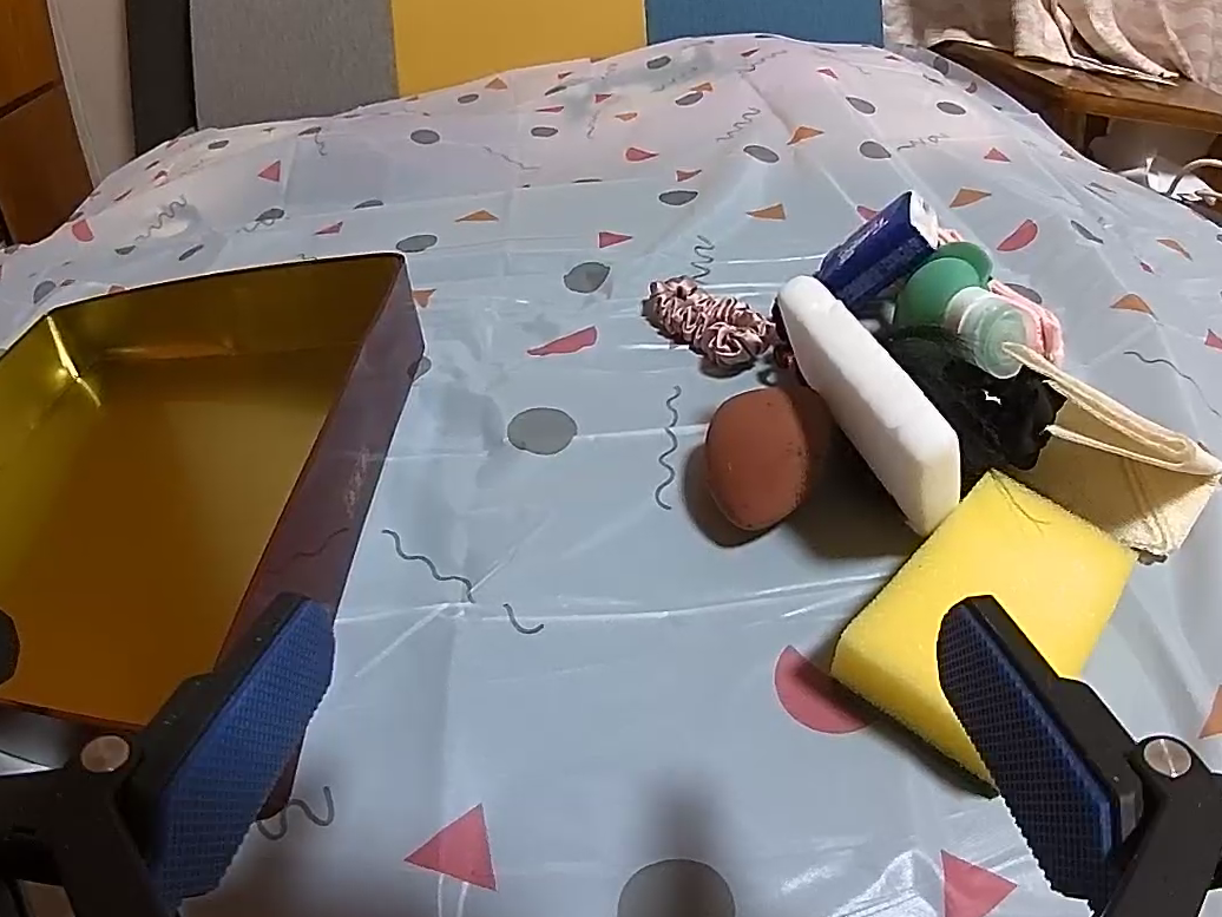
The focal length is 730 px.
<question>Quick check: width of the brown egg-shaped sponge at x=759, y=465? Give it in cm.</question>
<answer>Around 4.4 cm</answer>
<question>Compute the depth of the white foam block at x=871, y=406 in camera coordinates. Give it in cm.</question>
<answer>Around 22.7 cm</answer>
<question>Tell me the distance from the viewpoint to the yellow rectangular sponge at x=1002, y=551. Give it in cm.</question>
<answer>Around 20.8 cm</answer>
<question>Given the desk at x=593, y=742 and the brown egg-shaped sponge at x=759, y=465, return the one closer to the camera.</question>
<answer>The desk</answer>
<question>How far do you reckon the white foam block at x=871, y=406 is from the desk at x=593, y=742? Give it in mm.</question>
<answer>Around 136 mm</answer>
